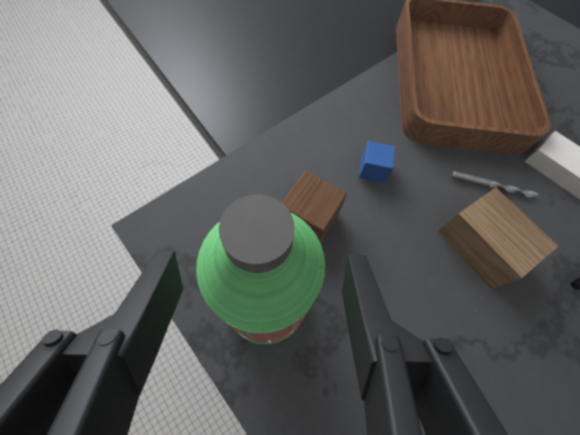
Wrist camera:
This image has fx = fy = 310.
Q1. whats closer to the camera the surface at (x=333, y=148) or the bottle @ (x=260, y=250)
A1. the bottle @ (x=260, y=250)

Q2. Check: the surface at (x=417, y=268) nearer than 0.6 meters to camera? Return a boolean.
A2. true

Q3. hey which is further back, the block @ (x=315, y=203) or the tray @ (x=467, y=78)
A3. the tray

Q4. Which has the lower depth value, the surface at (x=150, y=84) or the surface at (x=420, y=135)?
A4. the surface at (x=420, y=135)

Q5. The surface at (x=47, y=162) is how far from the camera?
A5. 1.180 meters

